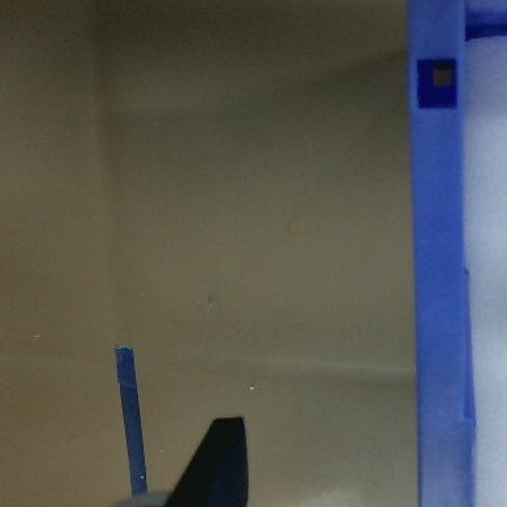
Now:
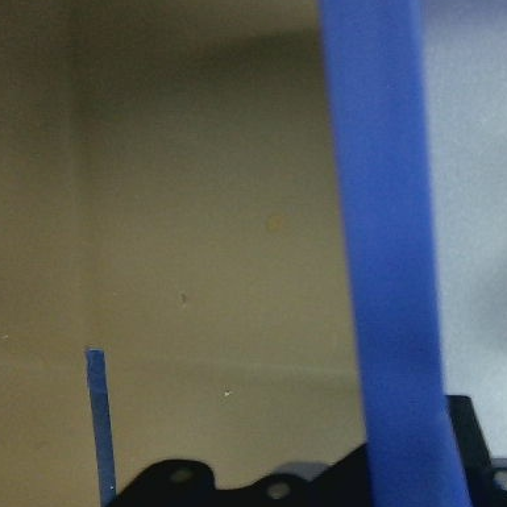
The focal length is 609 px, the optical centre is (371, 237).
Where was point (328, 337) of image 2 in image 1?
[349, 334]
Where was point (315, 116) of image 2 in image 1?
[334, 124]
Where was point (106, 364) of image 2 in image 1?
[135, 361]
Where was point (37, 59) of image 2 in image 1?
[61, 70]
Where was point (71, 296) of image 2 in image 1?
[100, 298]
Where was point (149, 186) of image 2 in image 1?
[174, 192]
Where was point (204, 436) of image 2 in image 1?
hidden
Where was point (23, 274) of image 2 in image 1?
[52, 277]
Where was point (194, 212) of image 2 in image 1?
[218, 217]
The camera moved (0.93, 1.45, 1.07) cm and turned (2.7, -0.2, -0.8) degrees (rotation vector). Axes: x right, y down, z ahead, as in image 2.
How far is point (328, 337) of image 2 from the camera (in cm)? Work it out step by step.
Same point in image 1: (349, 334)
Lens distortion: small
Without the rotation = (349, 334) rotated by (-2.7, 0.2, 0.8) degrees = (349, 363)
Parallax in y = 363 - 337 = 26 px
Pixels from centre = 363 - 237 = 126 px
Depth = (focal length × move down - pixels from centre × move ahead) / parallax = (609 × 1.45 - 126 × 1.07) / 26 = (883.05 - 134.82) / 26 = 748.23 / 26 = 28.8 cm
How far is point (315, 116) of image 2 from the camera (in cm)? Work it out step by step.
Same point in image 1: (334, 124)
Lens distortion: small
Without the rotation = (334, 124) rotated by (-2.7, 0.2, 0.8) degrees = (338, 153)
Parallax in y = 153 - 116 = 37 px
Pixels from centre = 153 - 237 = -84 px
Depth = (focal length × move down - pixels from centre × move ahead) / parallax = (609 × 1.45 - (-84) × 1.07) / 37 = (883.05 - (-89.88)) / 37 = 972.93 / 37 = 26.3 cm
